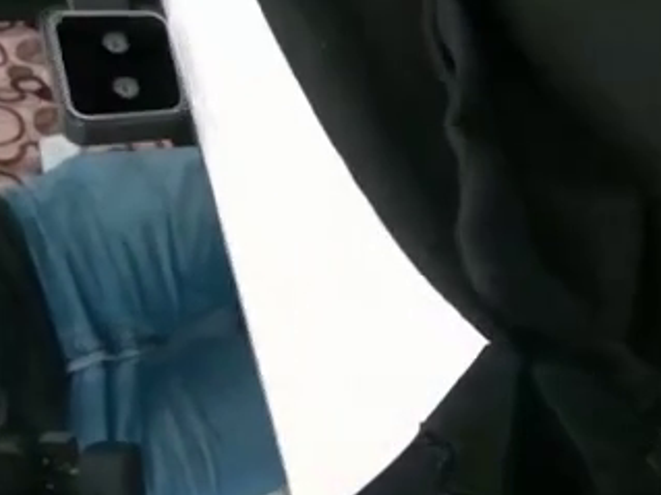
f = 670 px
pixel [405, 491] depth estimate:
61 mm.
depth of pixel [492, 413]:
77 mm.
nearer the camera, pixel [626, 309] or pixel [243, 487]:
Pixel [626, 309].
point-to-point distance pixel [396, 390]–pixel [626, 309]:
102 mm.
